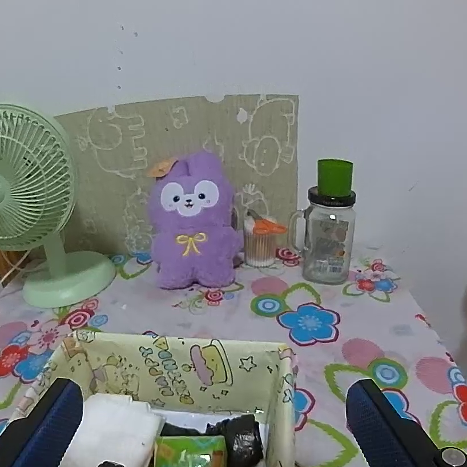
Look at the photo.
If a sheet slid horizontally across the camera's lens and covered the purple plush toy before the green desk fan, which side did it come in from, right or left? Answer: right
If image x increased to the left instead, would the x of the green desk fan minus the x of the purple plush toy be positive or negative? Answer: positive
